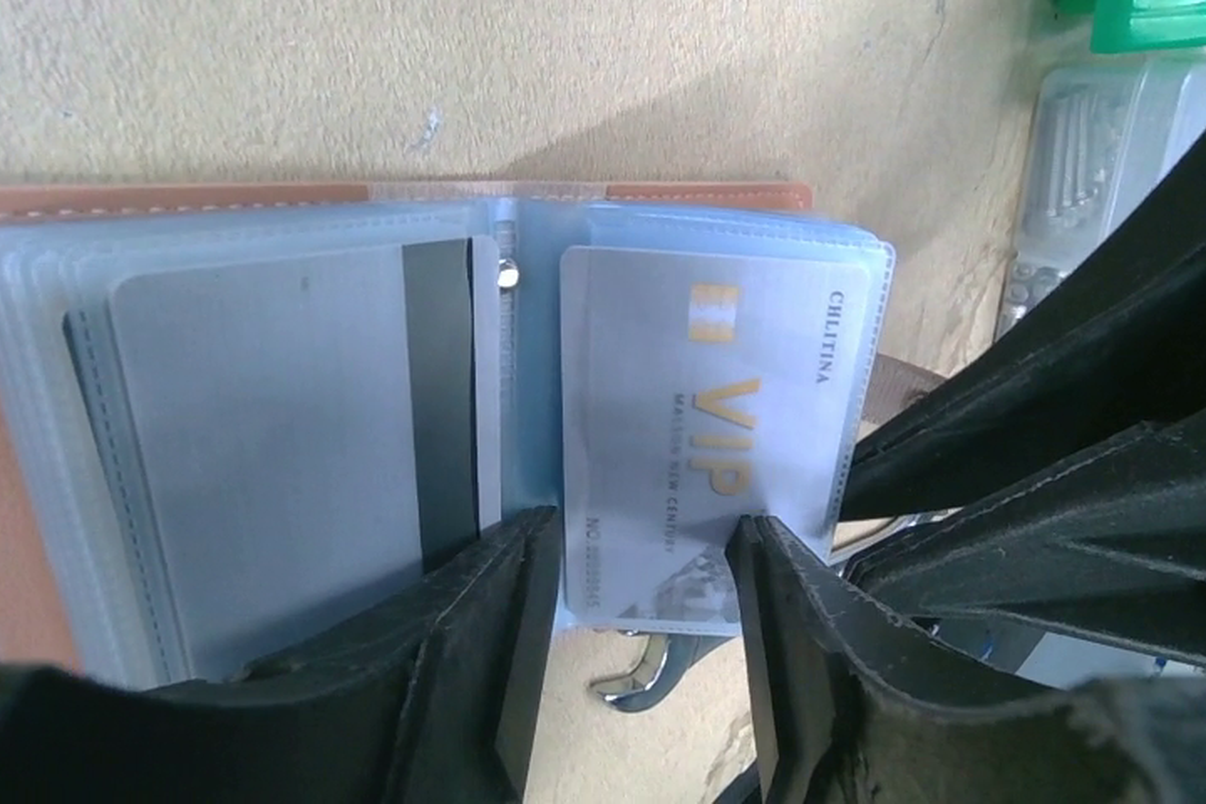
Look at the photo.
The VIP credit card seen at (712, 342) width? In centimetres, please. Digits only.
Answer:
5.4
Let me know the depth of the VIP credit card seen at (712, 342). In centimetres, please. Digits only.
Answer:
12.6
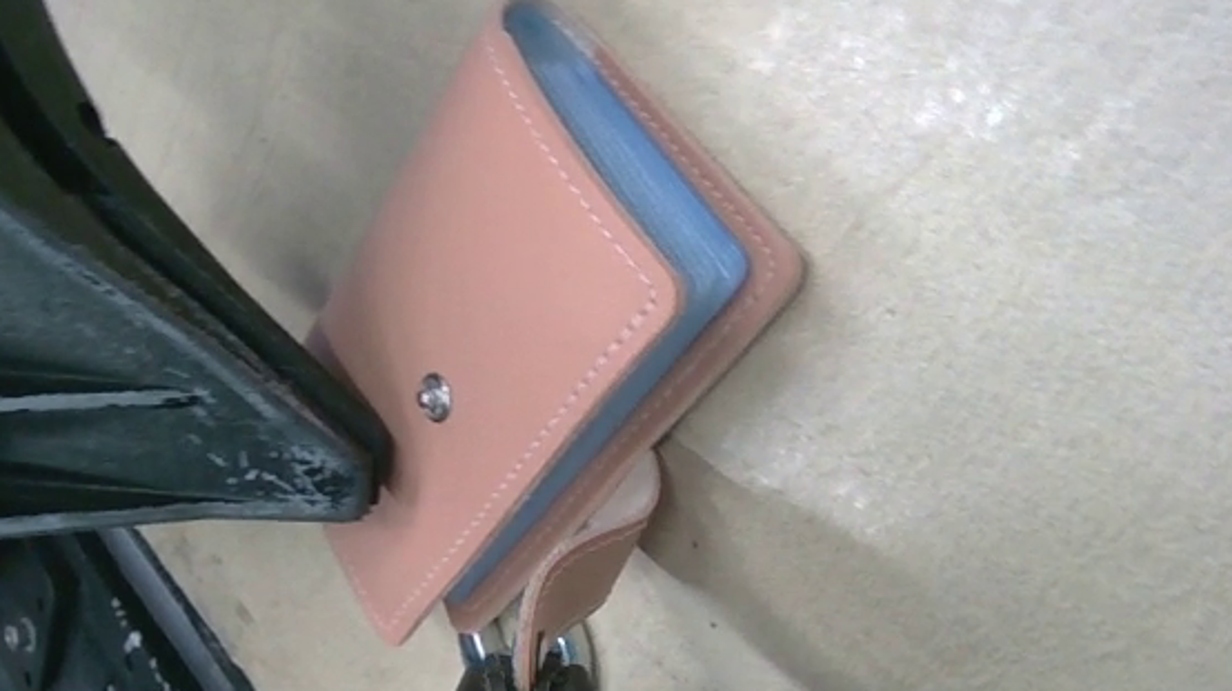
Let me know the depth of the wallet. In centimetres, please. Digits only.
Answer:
14.6
